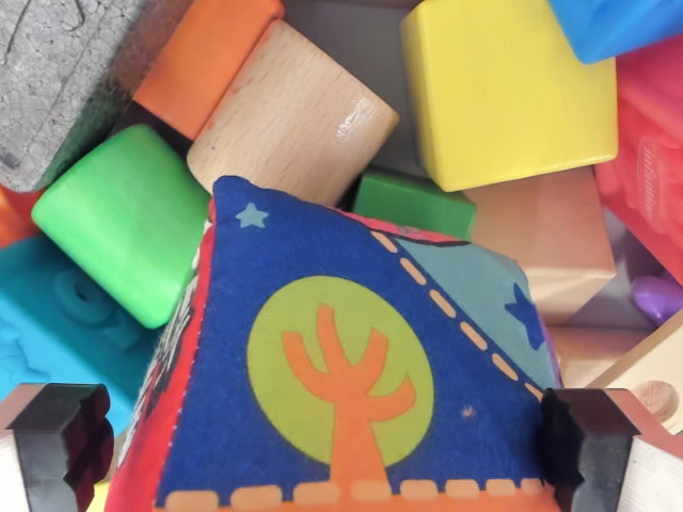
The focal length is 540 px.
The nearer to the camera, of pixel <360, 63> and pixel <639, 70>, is pixel <639, 70>.
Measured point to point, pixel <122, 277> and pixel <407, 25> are 10.0 centimeters apart.
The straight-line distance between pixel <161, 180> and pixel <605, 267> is 12.9 centimeters.
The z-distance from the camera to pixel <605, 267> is 16.2 centimeters.
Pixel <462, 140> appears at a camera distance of 13.5 centimeters.
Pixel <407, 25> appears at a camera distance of 14.3 centimeters.
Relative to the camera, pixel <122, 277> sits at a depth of 14.3 centimeters.
